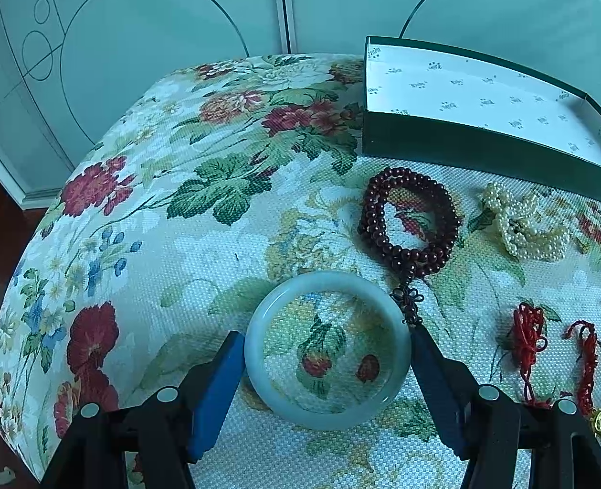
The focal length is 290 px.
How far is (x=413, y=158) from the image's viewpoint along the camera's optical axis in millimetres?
182

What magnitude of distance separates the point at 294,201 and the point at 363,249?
0.052 meters

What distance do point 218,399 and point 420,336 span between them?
7.6cm

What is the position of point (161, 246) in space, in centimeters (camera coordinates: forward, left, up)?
(16.8, 8.7, -0.1)

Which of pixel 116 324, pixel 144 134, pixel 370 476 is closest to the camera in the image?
pixel 370 476

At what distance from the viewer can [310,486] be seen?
0.287 feet

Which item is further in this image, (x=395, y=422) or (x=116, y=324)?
(x=116, y=324)

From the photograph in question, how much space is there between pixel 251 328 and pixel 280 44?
41.8 centimetres

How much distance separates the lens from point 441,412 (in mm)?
69

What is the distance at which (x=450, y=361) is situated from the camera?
80 mm

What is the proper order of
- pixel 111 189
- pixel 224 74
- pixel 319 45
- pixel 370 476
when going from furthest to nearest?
pixel 319 45
pixel 224 74
pixel 111 189
pixel 370 476

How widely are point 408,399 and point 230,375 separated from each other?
0.073 metres

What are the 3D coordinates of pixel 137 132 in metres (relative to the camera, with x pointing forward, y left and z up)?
(0.266, 0.179, 0.123)

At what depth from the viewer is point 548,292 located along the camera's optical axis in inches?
4.67

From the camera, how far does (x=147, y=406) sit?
0.209 ft

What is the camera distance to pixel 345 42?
34.7 centimetres

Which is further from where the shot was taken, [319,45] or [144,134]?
[319,45]

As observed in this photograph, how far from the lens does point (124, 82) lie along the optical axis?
0.436 meters

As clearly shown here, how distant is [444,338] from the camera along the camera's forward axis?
116mm

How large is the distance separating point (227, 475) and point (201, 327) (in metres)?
0.072

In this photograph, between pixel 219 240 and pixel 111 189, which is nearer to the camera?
pixel 219 240

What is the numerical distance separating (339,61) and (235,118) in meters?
0.164

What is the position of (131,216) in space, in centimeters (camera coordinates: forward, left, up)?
(18.9, 12.5, 2.2)
